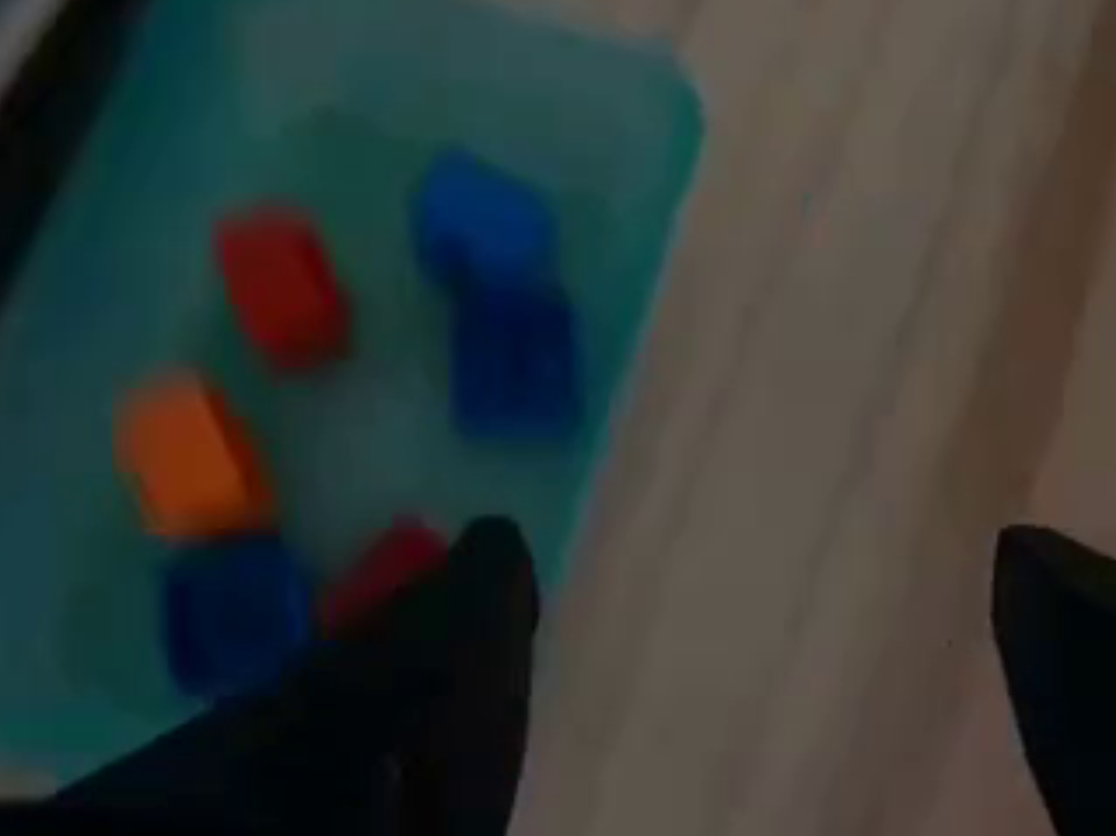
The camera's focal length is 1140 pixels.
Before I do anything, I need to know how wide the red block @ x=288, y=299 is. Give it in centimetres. about 2.4 cm
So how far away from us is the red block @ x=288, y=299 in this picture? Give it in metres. about 0.268 m
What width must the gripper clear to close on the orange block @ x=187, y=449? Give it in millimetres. about 25 mm
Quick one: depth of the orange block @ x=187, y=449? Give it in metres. about 0.256 m
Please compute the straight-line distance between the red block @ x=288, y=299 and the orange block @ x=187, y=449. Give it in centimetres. about 4.2 cm
